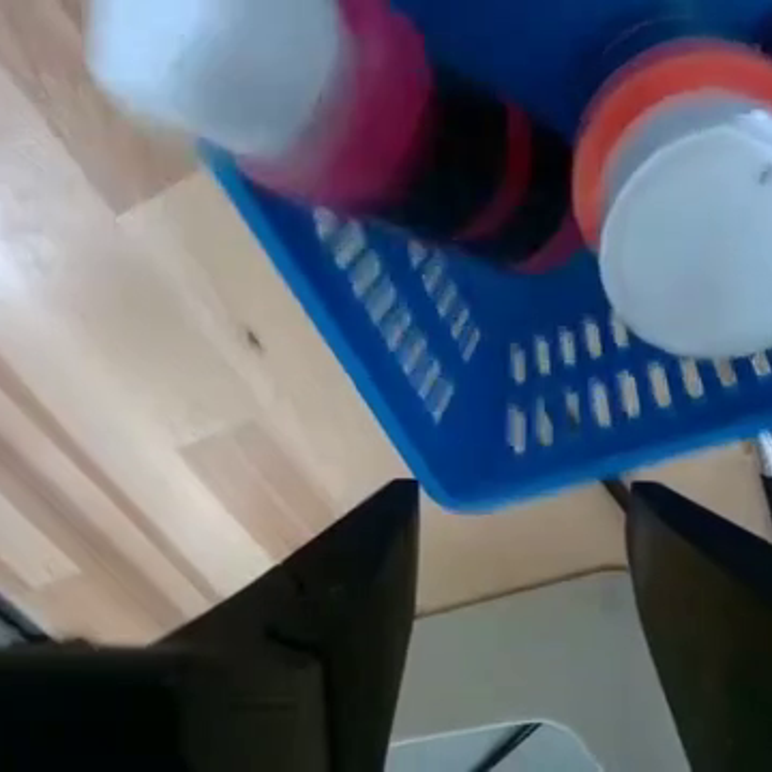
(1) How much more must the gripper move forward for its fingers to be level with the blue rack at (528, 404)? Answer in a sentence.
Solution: Ignoring sideways offset, the blue rack at (528, 404) is ahead of the fingertips along the gripper's axis by 6.7 cm.
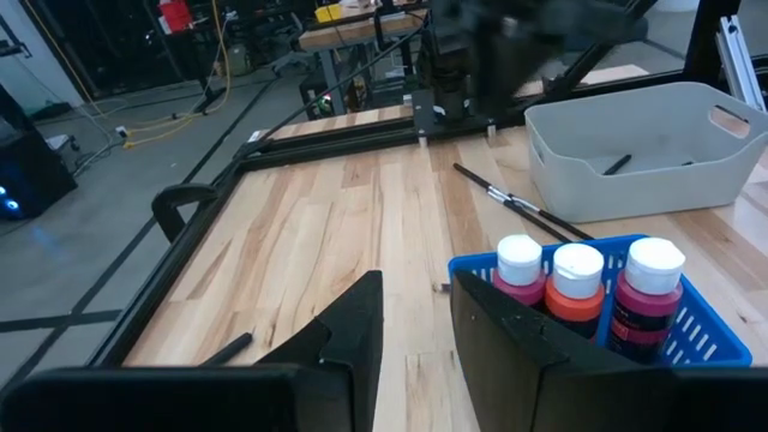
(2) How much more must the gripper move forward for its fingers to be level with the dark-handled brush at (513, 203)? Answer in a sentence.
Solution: Ignoring sideways offset, the dark-handled brush at (513, 203) is ahead of the fingertips along the gripper's axis by 32.8 cm.
